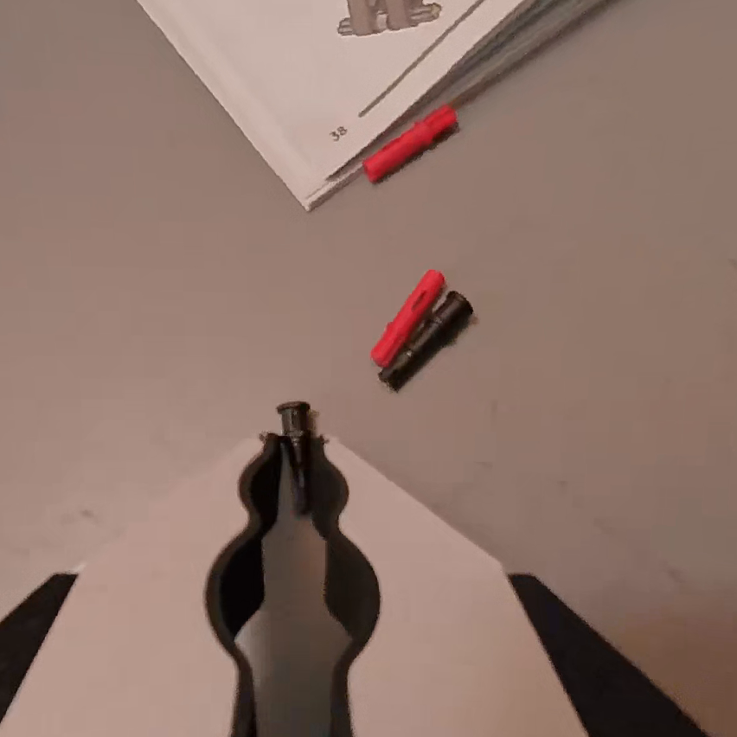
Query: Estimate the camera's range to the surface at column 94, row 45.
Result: About 198 millimetres.
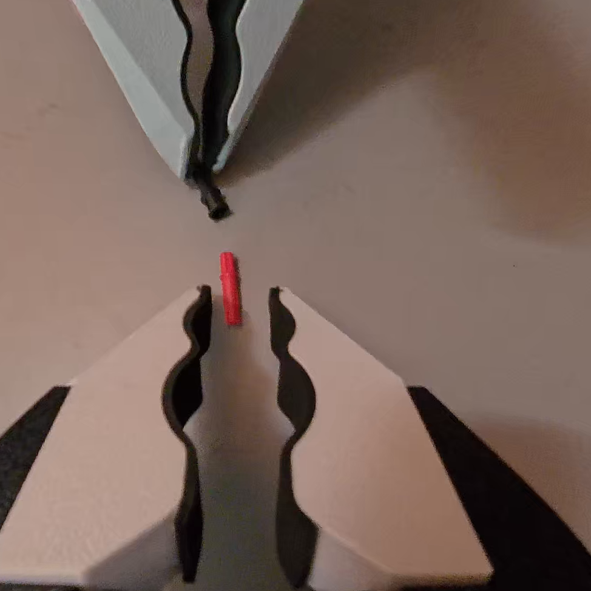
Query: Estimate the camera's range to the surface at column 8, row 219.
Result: About 167 millimetres.
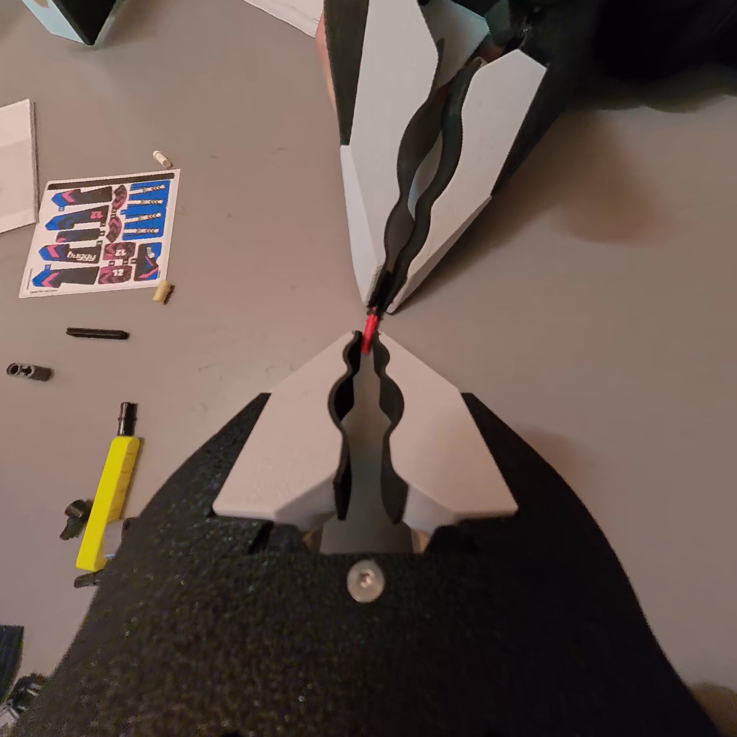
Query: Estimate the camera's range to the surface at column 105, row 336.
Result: About 160 millimetres.
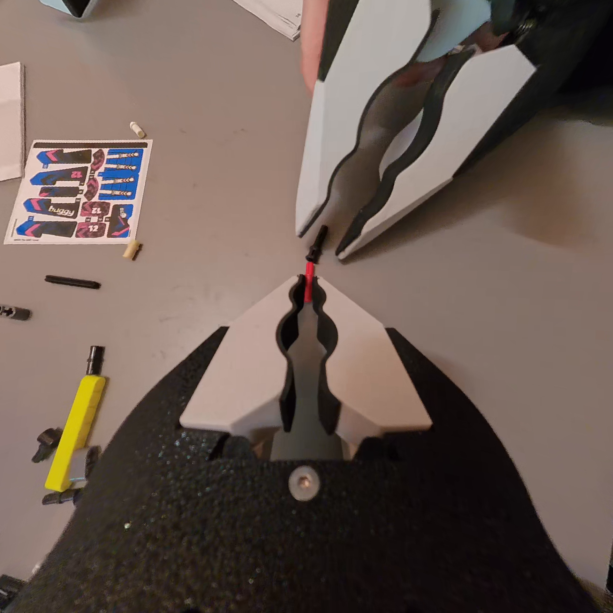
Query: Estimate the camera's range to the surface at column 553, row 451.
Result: About 131 millimetres.
